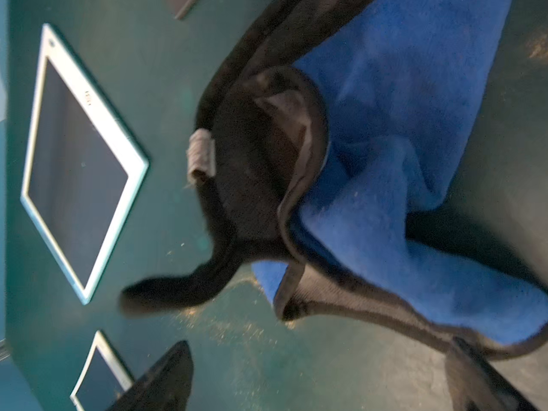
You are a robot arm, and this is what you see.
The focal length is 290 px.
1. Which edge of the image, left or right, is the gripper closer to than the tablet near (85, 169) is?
right
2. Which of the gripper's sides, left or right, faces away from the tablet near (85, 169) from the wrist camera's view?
right
